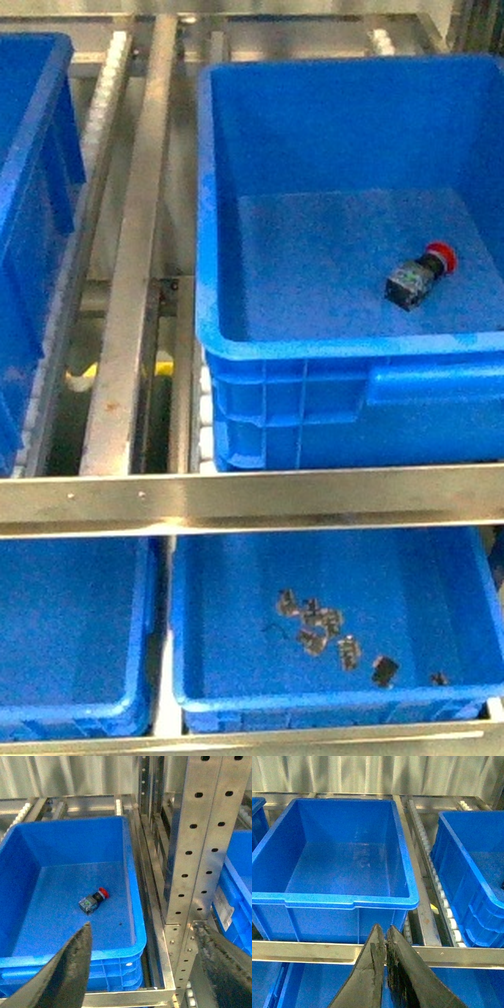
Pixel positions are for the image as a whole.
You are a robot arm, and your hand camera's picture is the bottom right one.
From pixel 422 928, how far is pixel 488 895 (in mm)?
159

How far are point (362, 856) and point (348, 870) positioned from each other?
105 mm

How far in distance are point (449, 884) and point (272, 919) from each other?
0.48 m

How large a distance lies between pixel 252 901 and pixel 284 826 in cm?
33.0

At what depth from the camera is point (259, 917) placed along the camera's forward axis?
40.6 centimetres

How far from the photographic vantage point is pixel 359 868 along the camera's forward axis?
709 millimetres

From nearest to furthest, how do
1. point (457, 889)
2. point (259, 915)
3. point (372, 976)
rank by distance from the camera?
point (372, 976) → point (259, 915) → point (457, 889)

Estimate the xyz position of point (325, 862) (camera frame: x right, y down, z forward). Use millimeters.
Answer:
(-182, -67, 722)

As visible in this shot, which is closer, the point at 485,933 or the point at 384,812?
the point at 485,933

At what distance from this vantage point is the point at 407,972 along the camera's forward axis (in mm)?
68

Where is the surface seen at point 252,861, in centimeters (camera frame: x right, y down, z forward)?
(-26.9, -4.4, 42.9)

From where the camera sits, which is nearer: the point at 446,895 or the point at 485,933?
the point at 485,933

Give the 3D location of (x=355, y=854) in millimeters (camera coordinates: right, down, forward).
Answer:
(-84, -102, 780)

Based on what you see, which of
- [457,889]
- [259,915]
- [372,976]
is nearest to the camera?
[372,976]

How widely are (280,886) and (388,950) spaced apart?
55.4cm

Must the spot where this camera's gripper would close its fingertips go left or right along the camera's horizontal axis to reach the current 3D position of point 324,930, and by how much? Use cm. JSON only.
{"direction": "left", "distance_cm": 11.5}

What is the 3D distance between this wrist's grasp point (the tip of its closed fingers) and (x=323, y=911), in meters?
0.31

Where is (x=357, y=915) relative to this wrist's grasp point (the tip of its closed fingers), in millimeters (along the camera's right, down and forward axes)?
(-39, 40, 284)

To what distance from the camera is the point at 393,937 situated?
3.37 inches

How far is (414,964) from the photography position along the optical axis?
0.07 metres

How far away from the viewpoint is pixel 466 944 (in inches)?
19.54

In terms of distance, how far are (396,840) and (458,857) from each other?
17.1 cm

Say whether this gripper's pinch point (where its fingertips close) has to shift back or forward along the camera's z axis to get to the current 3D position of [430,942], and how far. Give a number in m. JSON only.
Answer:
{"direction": "forward", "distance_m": 0.366}

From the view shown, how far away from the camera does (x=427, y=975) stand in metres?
0.07

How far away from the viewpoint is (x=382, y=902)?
0.36 m

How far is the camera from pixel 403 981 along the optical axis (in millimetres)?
69
